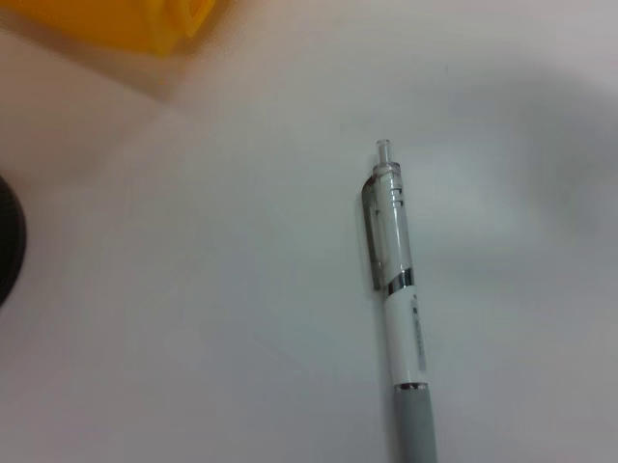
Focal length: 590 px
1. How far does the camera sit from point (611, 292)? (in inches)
8.6 in
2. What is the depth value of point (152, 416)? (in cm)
19.8 cm
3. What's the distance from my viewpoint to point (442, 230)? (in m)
0.226 m
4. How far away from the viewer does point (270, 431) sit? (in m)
0.198 m
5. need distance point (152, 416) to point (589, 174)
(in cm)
18.9 cm
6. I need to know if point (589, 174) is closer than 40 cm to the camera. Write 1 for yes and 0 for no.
1
